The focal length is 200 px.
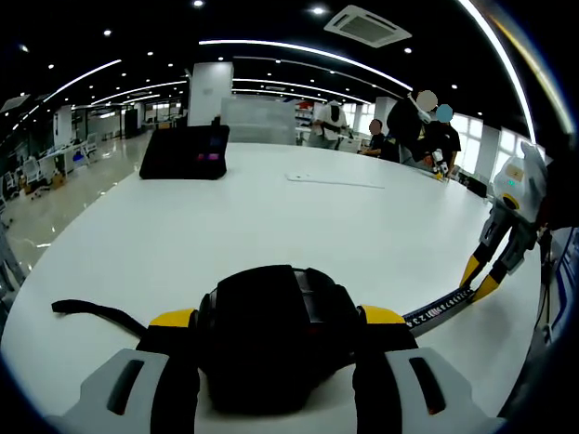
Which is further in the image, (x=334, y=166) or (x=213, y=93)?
(x=213, y=93)

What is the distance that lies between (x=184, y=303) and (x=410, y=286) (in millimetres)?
248

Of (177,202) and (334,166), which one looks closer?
(177,202)

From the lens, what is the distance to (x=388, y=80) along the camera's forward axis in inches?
150.21

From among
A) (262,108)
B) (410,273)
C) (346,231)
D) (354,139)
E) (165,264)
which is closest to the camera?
(165,264)

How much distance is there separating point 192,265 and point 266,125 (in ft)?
3.440

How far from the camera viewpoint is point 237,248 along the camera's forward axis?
0.228 metres

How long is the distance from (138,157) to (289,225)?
430.7cm

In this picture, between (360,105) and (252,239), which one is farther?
(360,105)

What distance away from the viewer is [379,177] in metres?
0.689

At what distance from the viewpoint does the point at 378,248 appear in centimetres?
26.3

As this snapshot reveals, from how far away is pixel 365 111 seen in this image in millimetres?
5362

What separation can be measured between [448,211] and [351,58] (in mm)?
4513

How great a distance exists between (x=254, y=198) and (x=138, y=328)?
29.3 centimetres

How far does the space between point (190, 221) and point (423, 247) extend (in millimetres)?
379

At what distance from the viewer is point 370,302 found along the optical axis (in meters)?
0.177

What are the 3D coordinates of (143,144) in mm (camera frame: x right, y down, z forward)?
(-3580, -1814, 3632)

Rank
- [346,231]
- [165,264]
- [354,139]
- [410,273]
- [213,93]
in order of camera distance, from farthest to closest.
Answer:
[213,93] → [354,139] → [346,231] → [410,273] → [165,264]

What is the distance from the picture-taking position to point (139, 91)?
3761 mm

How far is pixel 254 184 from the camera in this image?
1.401 feet

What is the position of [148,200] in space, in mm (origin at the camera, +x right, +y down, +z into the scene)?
(-267, -33, 303)

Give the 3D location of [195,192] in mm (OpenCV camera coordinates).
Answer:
(-184, -48, 354)

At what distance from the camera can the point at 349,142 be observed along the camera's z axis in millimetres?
3244
